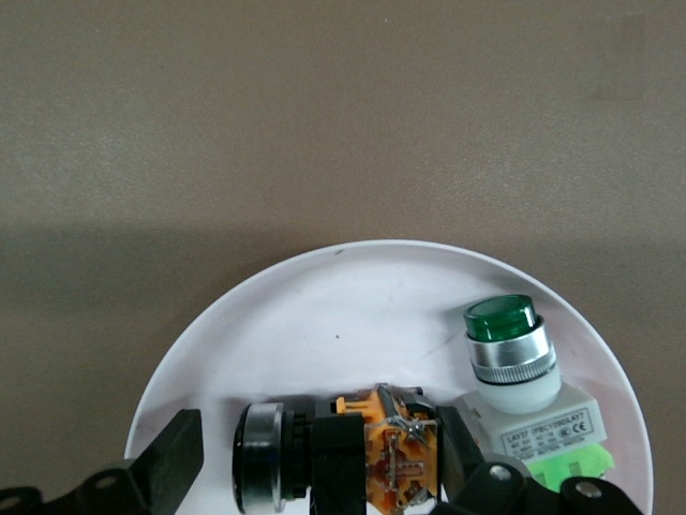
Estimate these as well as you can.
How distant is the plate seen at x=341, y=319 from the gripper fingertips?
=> 0.044m
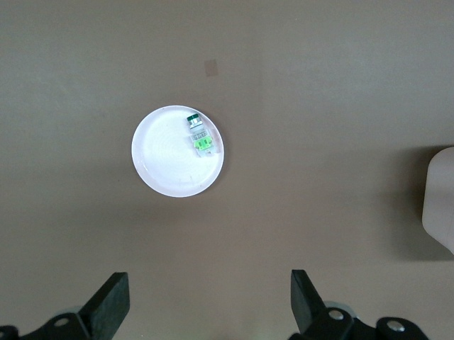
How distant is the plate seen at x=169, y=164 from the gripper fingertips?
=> 0.424m
